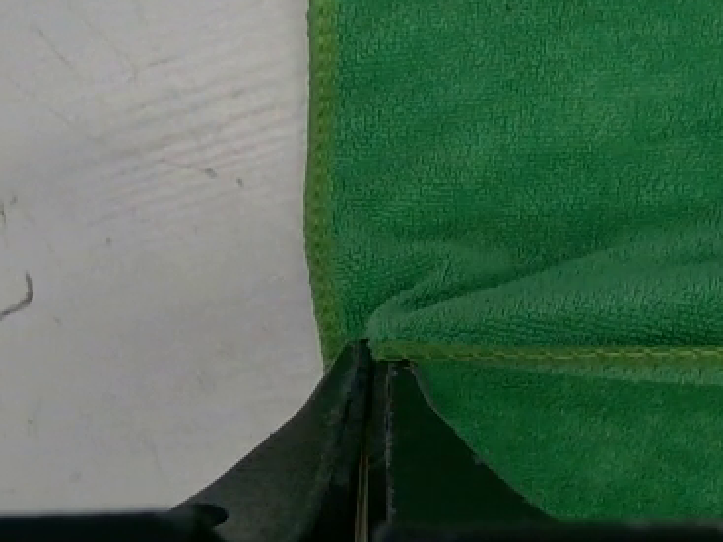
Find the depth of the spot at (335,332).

about 0.183 m

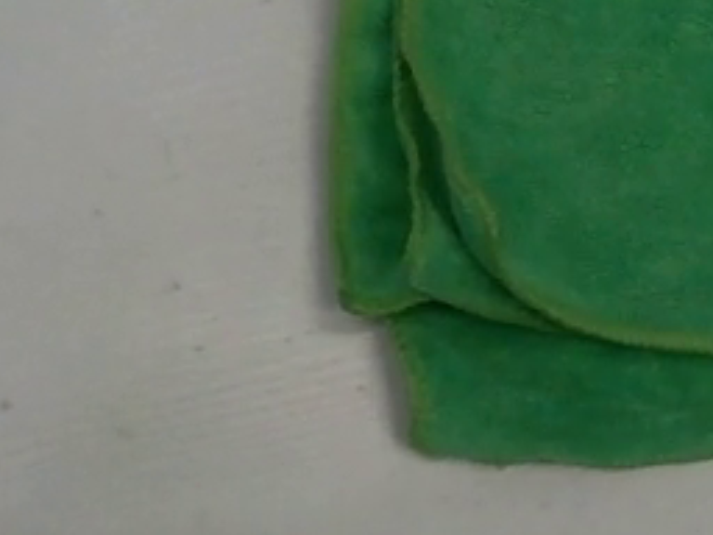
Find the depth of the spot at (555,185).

about 0.304 m

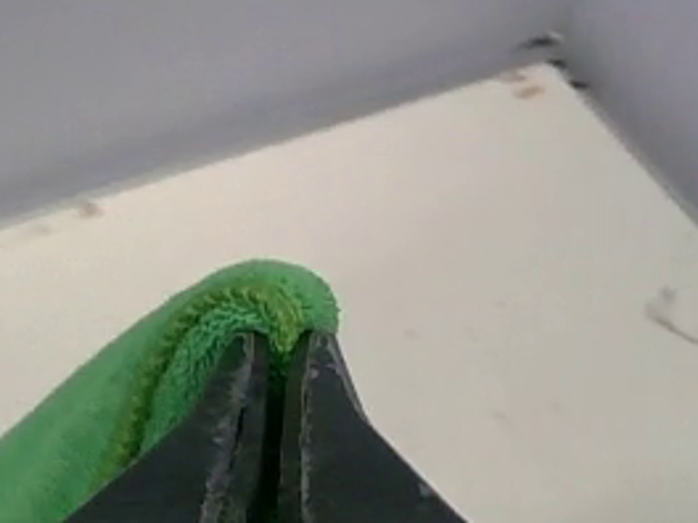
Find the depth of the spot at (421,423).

about 0.681 m

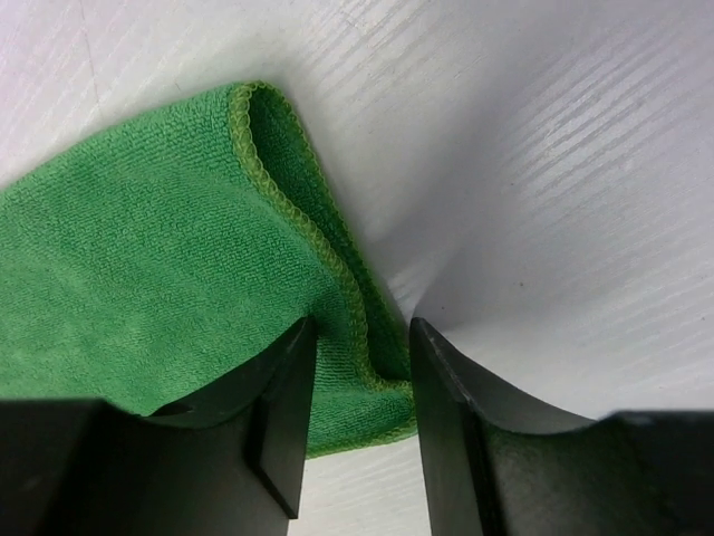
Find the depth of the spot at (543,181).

about 0.118 m

